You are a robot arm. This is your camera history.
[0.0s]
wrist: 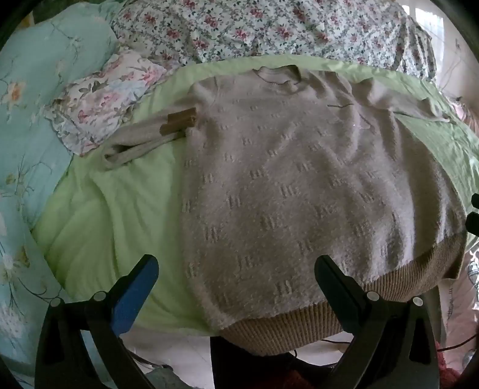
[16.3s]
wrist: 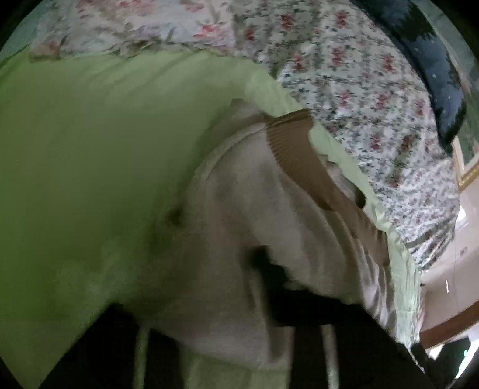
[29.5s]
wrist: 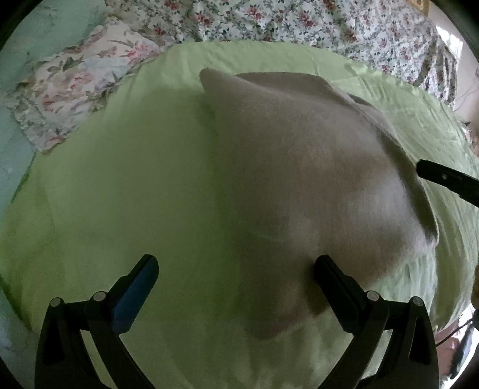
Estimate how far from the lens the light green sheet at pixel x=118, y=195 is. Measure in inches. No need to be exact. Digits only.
7

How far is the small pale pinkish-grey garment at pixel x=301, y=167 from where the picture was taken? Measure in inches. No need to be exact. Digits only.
5

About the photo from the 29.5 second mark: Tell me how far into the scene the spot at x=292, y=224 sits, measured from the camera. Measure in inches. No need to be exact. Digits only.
4

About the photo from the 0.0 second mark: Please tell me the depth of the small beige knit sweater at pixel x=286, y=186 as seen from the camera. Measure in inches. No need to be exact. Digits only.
9

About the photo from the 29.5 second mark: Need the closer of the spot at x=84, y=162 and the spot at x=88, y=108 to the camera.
spot at x=84, y=162

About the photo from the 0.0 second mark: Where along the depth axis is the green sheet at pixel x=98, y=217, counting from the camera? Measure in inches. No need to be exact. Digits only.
9

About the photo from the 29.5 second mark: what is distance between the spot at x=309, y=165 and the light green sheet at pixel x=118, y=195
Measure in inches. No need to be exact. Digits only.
8

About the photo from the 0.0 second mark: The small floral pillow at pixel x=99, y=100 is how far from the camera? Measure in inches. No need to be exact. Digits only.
14

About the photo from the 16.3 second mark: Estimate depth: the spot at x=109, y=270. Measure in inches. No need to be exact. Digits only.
3

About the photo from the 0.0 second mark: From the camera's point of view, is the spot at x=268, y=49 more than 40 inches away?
no

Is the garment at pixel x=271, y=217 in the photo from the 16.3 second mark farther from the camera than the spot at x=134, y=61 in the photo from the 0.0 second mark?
no

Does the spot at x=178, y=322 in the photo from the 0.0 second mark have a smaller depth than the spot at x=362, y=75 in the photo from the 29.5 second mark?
yes

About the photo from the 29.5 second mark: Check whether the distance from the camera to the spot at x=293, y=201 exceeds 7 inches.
no

